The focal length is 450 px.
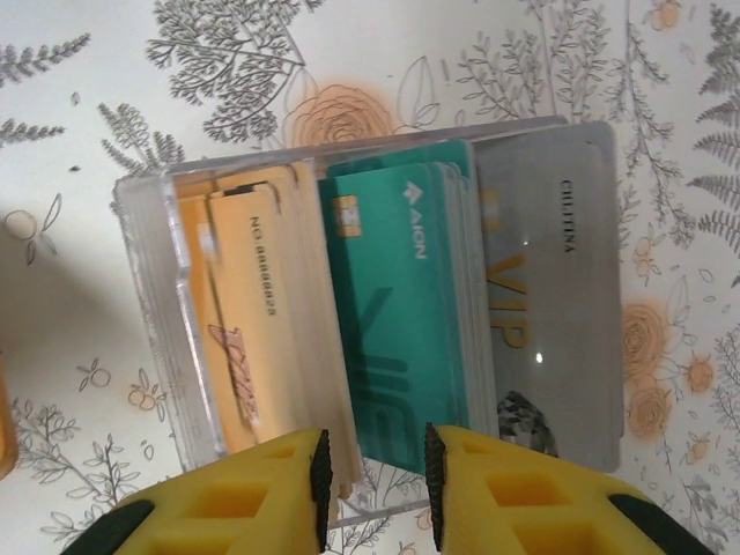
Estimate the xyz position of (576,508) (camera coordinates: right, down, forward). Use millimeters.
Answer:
(27, 31, 60)

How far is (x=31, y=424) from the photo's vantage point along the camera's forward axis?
0.461 ft

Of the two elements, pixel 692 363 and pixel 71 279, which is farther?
pixel 692 363

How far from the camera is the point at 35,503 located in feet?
0.472

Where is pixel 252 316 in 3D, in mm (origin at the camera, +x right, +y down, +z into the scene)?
(-31, 10, 115)

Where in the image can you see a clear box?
(150, 312)

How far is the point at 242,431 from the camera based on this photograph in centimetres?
13.0

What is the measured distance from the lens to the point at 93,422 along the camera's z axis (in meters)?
0.146

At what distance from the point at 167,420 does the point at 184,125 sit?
99mm

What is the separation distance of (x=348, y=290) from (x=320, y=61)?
0.084 meters

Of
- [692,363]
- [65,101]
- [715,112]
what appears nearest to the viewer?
[65,101]

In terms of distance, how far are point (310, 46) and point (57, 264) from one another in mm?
107

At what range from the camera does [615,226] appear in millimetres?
111

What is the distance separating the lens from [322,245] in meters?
0.107

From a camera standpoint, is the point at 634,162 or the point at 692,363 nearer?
the point at 634,162

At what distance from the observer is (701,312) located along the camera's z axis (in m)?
0.237

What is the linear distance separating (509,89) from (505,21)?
2.6cm

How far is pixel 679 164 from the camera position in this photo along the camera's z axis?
0.216m
